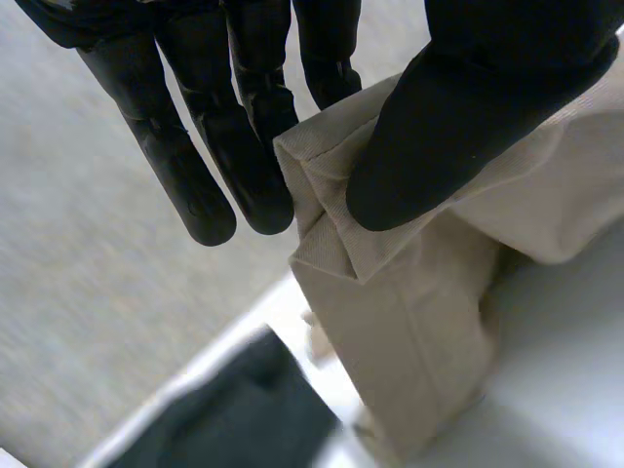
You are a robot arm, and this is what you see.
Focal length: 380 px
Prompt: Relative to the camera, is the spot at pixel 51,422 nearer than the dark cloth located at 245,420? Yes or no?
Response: No.

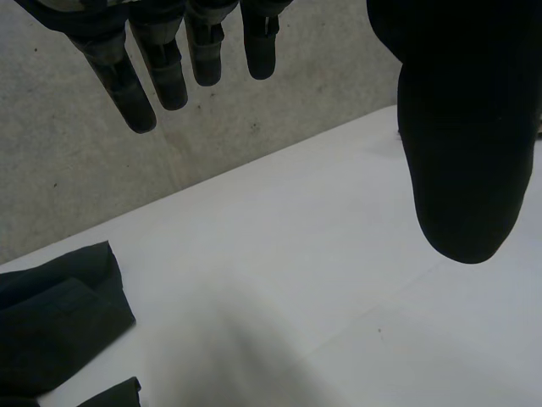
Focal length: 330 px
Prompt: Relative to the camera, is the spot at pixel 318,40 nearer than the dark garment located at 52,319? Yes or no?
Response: No.

